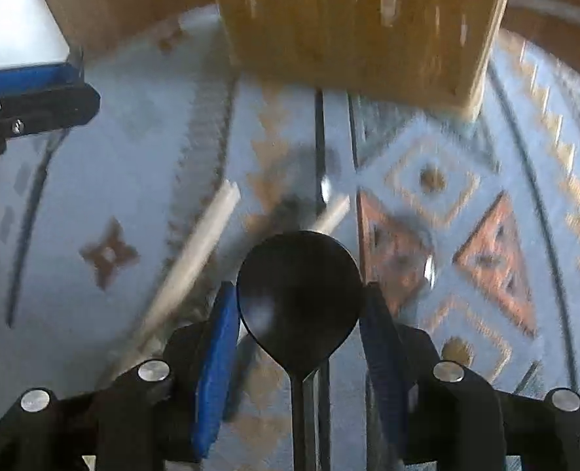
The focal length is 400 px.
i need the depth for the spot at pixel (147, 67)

About 30.6 centimeters.

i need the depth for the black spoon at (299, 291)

About 11.2 centimeters.

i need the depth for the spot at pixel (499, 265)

About 19.8 centimeters.

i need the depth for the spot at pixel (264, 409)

About 18.3 centimeters.

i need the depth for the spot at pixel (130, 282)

About 22.0 centimeters.

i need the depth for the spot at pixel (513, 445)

About 6.2 centimeters.

